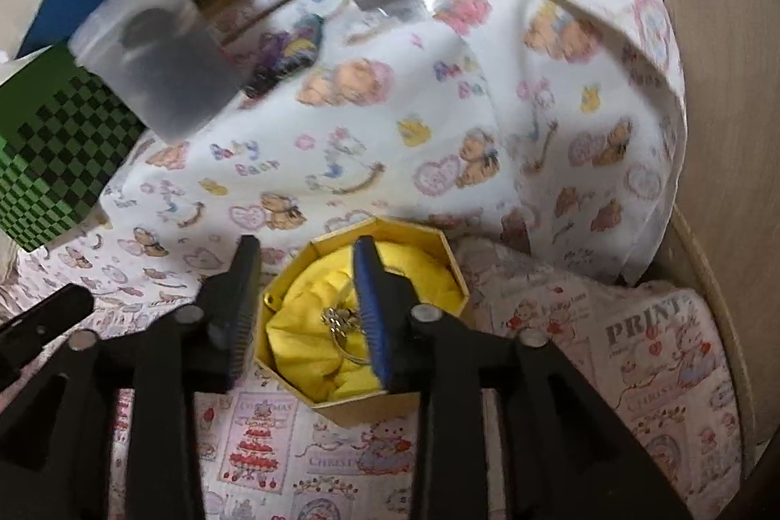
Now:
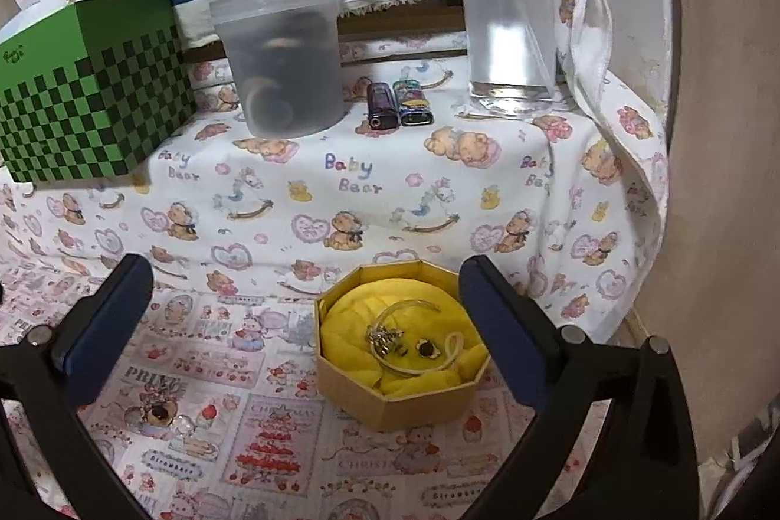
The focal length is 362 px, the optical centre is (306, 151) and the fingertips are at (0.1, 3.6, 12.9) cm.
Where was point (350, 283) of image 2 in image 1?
[300, 264]
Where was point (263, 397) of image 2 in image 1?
[250, 393]
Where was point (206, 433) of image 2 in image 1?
[207, 435]
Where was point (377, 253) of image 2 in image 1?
[327, 221]
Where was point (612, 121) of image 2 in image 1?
out of view
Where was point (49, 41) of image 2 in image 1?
out of view
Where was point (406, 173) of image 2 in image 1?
[293, 138]
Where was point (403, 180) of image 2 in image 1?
[293, 147]
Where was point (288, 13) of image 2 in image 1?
[123, 24]
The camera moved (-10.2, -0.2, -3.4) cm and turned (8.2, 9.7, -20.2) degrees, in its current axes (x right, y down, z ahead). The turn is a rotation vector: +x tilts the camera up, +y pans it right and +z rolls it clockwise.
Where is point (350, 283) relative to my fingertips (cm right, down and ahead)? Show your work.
In image 1: (300, 264)
Lens distortion: small
Without the rotation = (300, 264) rotated by (-8.2, -9.7, 20.2) degrees = (185, 306)
Shift in x = 185 - 350 = -165 px
Pixels from centre = 185 - 306 = -121 px
Depth = (focal length * move right - pixels from centre * move ahead) / shift = (362 * (-10.2) - (-121) * (-3.4)) / (-165) = (-3692.4 - 411.4) / (-165) = -4103.8 / (-165) = 24.9 cm
Right of the camera: about 3.1 cm
Down from the camera: about 9.5 cm
Offset = (right, down, depth) - fingertips = (3.1, 9.5, 24.9) - (0.1, 3.6, 12.9) = (3.0, 5.9, 12.0) cm
If I closed now, would that point be between the fingertips? no
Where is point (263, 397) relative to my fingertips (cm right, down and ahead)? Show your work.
In image 1: (250, 393)
Lens distortion: too large to triangulate
Depth by eye: about 20.4 cm
Right of the camera: about -3.0 cm
Down from the camera: about 16.8 cm
Offset = (right, down, depth) - fingertips = (-3.0, 16.8, 20.4) - (0.1, 3.6, 12.9) = (-3.1, 13.2, 7.5) cm
If I closed now, would that point be between the fingertips? no
